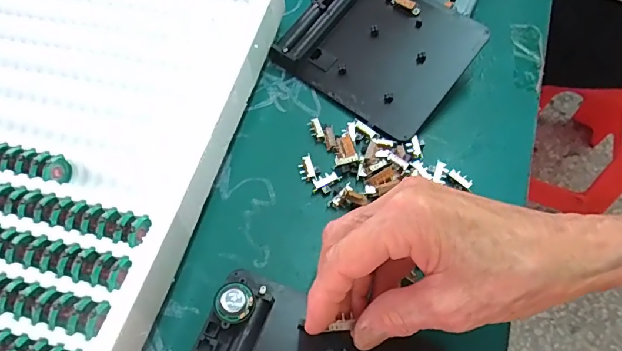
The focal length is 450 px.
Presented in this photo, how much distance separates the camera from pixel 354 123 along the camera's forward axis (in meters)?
0.32

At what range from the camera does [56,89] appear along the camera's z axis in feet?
1.06

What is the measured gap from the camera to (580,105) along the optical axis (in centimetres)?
129.8

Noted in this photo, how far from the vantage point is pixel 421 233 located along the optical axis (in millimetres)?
187

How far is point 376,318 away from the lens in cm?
22.0

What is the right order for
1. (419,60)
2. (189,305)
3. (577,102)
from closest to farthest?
1. (189,305)
2. (419,60)
3. (577,102)

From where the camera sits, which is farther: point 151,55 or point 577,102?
point 577,102

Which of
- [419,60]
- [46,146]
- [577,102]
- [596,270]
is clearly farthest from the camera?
[577,102]

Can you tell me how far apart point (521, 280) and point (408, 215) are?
0.05 metres

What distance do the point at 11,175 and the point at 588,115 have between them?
1.40 meters

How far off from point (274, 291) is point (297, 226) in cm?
4.5

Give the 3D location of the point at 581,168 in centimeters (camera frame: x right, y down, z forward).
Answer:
(74.0, -2.0, 122.9)

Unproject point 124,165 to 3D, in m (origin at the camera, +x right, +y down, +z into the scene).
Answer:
(-0.120, -0.006, 0.289)

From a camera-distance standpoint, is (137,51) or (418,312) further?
(137,51)

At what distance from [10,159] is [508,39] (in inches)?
14.99

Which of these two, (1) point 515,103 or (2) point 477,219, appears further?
(1) point 515,103

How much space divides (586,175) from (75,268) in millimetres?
1310

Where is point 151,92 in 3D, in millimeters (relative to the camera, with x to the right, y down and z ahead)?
(-115, -59, 322)

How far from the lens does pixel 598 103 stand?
1191 millimetres

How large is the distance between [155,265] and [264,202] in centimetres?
8.6

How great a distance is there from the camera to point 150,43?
1.131ft

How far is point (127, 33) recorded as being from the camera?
1.145 feet

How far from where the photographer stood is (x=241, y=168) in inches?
12.15
